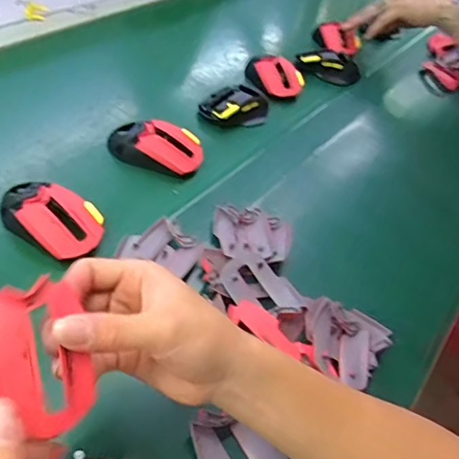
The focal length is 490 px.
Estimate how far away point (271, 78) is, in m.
0.76
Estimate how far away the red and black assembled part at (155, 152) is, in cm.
60.6
